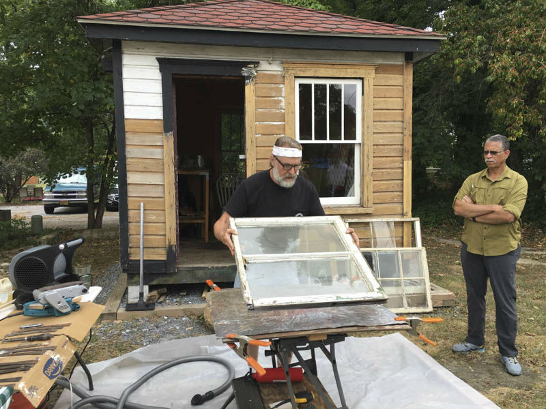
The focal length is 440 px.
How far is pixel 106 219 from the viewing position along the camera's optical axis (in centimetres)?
1473

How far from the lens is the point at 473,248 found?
12.3 ft

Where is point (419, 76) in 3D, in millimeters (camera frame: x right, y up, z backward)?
(3982, 3500, -11859)

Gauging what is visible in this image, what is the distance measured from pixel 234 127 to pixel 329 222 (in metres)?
6.78

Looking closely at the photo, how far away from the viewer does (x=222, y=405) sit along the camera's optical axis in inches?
121

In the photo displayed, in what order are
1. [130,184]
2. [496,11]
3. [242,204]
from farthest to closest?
[496,11] → [130,184] → [242,204]

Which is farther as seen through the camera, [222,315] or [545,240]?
[545,240]

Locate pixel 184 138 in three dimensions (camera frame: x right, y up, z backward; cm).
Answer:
(-181, 136, -892)

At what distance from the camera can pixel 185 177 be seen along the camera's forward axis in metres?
8.39

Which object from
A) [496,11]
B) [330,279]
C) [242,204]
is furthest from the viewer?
[496,11]

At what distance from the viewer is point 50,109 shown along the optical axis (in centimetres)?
984

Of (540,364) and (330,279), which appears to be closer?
(330,279)

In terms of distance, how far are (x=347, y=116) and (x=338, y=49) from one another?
0.84 meters

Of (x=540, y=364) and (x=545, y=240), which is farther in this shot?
(x=545, y=240)

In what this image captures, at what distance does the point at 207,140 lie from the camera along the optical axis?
906cm

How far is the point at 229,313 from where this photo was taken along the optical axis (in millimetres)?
2564

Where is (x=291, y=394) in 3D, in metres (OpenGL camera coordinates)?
(0.09, -0.97, -2.22)

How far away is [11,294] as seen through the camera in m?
2.99

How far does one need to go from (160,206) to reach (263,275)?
10.1 ft

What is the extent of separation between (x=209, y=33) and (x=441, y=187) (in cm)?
1130

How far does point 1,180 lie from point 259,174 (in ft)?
72.5

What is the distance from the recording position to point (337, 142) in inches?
222

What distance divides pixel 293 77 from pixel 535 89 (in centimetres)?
587
